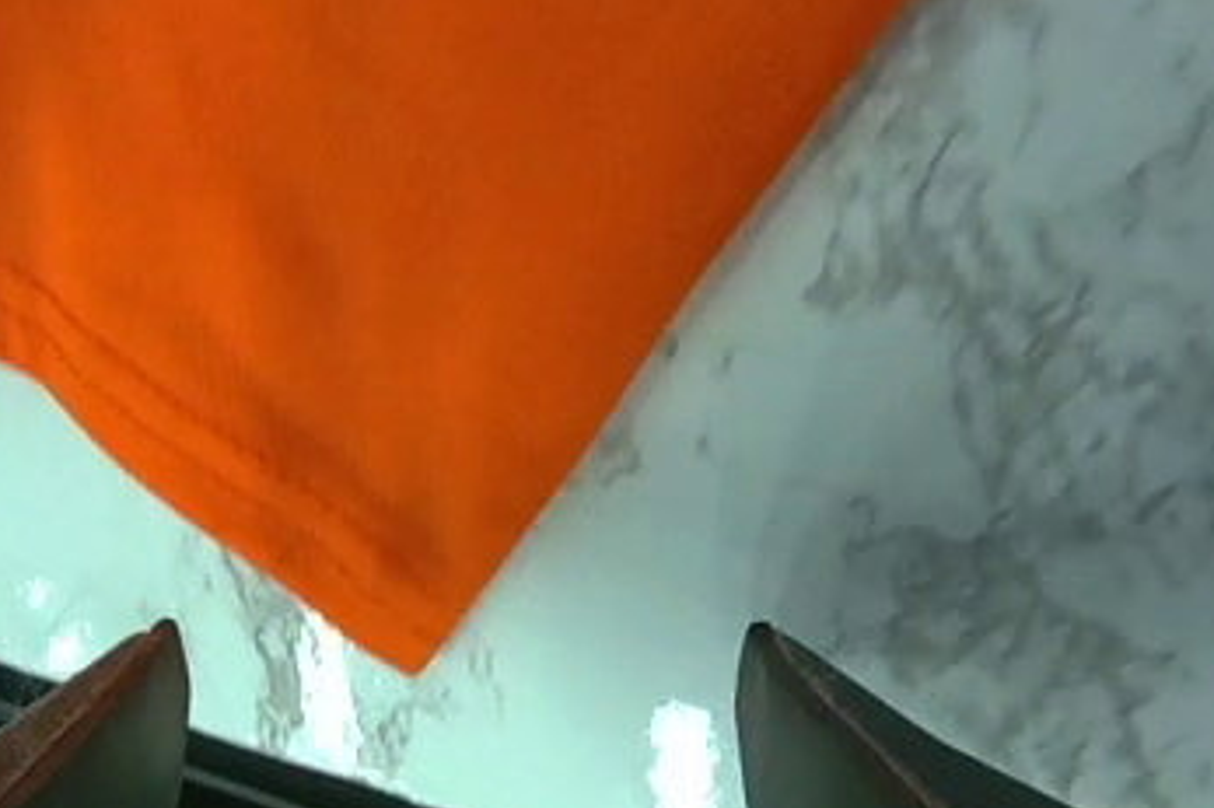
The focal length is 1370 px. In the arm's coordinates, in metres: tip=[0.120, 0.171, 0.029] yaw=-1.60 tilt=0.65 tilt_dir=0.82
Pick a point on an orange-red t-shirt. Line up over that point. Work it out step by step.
Orange-red t-shirt: at (285, 40)
Where the gripper would land: (547, 577)
Gap right in the picture ≈ -0.032 m
Gap up in the picture ≈ 0.061 m
Picture right, in the arm's axes = (cos(yaw), sin(yaw)) = (cos(-1.60), sin(-1.60)) = (-0.029, -1.000)
Picture up, in the arm's axes = (-sin(yaw), cos(yaw)) = (1.000, -0.029)
Move = gap right × picture right + gap up × picture up = -0.032 × (-0.029, -1.000) + 0.061 × (1.000, -0.029) = (0.062, 0.030) m
Target = tip + move = (0.120, 0.171) + (0.062, 0.030) = (0.182, 0.201) m
Length of the move = √(0.062² + 0.030²) = 0.069 m
Lined up already (within 0.02 m)? 0.069 ≥ 0.02, so no
